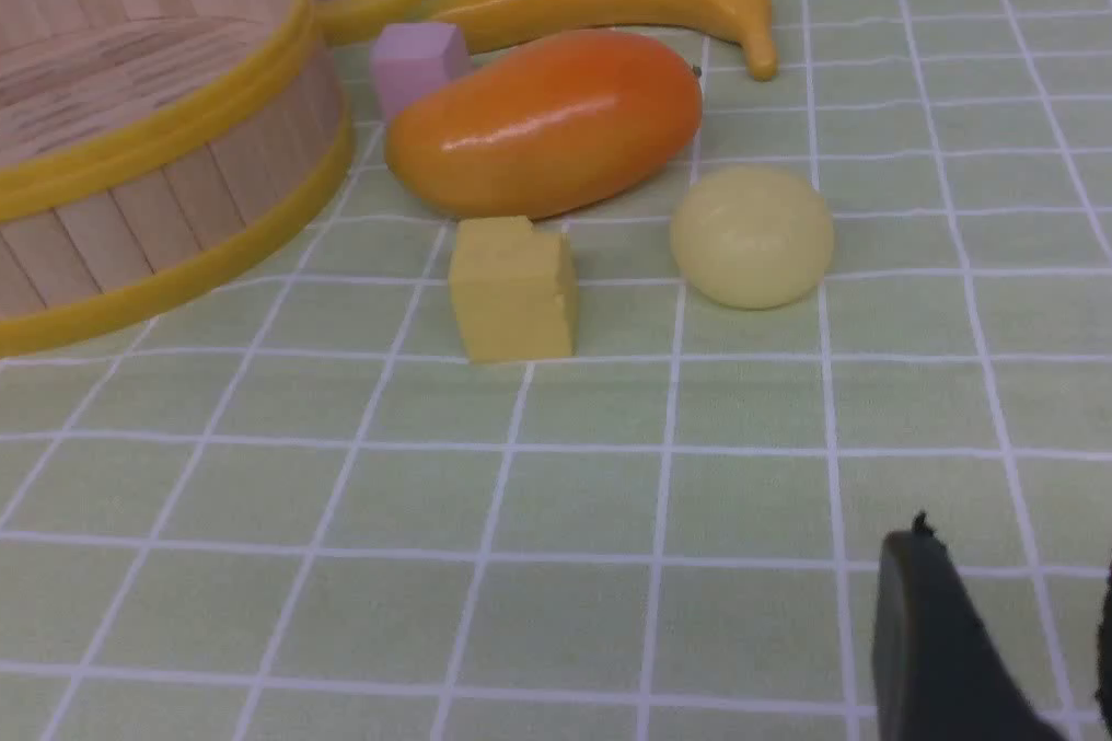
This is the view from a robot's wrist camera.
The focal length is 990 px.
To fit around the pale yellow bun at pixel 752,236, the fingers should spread 5cm.
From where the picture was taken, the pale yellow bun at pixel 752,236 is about 32cm away.
